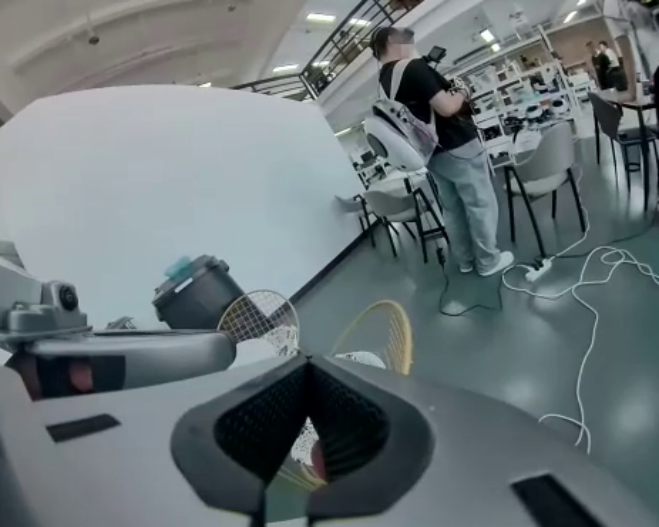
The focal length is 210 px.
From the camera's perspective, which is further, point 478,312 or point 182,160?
point 182,160

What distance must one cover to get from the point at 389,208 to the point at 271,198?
139.8 centimetres

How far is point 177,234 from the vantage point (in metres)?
1.75

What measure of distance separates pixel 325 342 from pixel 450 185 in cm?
142.0

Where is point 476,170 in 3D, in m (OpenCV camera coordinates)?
(0.816, -0.501, 1.009)

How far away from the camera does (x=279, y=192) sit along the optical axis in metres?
2.53

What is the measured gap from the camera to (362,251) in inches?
108.03

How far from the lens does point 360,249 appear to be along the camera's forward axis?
278.2 cm

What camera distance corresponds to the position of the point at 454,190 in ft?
3.91

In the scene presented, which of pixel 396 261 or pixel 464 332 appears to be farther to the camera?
pixel 396 261

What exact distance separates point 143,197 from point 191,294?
1101 mm

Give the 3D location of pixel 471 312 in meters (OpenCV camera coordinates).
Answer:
(0.848, 0.298, 1.158)

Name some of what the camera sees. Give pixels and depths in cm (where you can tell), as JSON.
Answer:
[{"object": "dark bin", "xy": [198, 289], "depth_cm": 143.5}, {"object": "chair", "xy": [376, 335]}]

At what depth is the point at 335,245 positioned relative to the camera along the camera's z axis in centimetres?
290.8

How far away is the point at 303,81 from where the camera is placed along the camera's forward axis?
384.2cm

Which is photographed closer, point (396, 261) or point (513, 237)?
point (513, 237)

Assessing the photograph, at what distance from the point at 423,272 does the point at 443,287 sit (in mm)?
277

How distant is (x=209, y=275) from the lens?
1505mm
